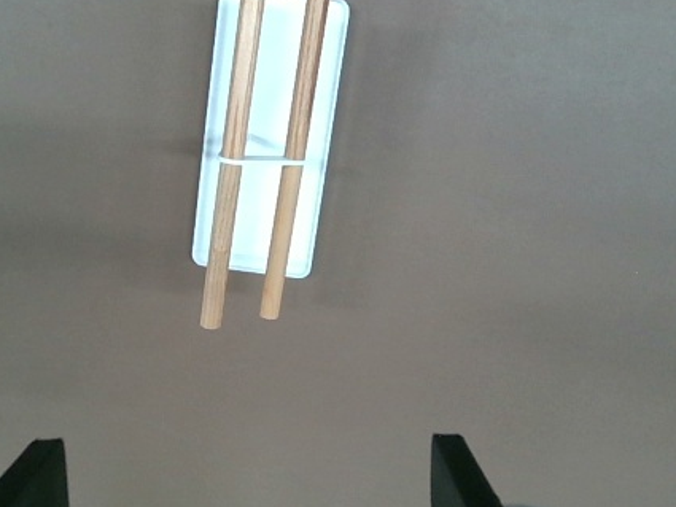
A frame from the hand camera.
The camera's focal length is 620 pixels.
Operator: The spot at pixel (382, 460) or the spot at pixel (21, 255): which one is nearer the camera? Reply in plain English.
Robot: The spot at pixel (21, 255) is the nearer one.
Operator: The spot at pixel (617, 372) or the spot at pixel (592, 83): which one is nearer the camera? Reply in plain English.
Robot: The spot at pixel (592, 83) is the nearer one.
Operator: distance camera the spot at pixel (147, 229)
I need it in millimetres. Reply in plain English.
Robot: Around 538 millimetres.
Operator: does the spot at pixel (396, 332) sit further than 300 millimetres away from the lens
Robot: yes
